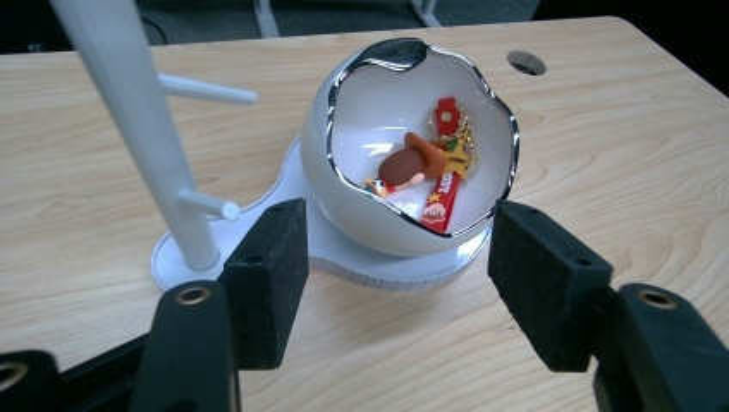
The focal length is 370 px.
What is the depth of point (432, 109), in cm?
27.6
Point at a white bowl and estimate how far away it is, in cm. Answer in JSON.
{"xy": [380, 91], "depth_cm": 25.9}
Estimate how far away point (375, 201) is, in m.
0.184
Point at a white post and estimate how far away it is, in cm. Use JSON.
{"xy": [102, 24], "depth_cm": 11.3}
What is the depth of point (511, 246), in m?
0.091
